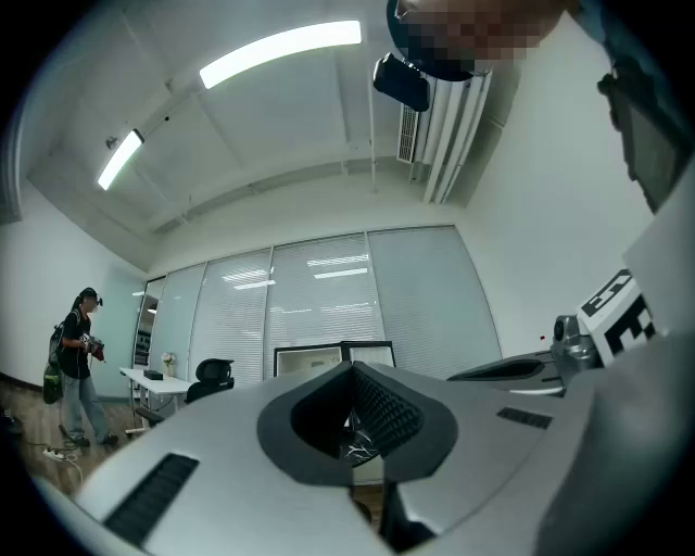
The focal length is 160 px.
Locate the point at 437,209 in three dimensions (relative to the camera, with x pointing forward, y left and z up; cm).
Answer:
(185.0, -111.8, 91.3)

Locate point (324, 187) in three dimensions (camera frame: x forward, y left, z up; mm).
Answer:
(2164, 364, 1347)

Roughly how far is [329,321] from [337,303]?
0.18 metres

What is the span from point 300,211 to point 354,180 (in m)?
0.91

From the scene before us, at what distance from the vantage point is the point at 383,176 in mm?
2150

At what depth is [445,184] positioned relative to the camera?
167.8cm

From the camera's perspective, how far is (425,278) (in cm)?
152.6

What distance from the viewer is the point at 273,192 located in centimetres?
225.5

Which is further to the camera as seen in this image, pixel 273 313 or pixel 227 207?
pixel 227 207

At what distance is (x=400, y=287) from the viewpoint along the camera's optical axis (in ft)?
4.97

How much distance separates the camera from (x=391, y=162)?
6.867 ft

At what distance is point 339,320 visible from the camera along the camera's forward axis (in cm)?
144.2

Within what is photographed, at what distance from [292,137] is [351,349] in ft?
7.86

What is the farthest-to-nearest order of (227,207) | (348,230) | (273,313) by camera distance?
(227,207)
(348,230)
(273,313)

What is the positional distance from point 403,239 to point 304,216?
1.25 m

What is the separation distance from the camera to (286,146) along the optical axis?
5.512ft

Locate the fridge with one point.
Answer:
(327, 357)

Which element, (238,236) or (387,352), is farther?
(238,236)
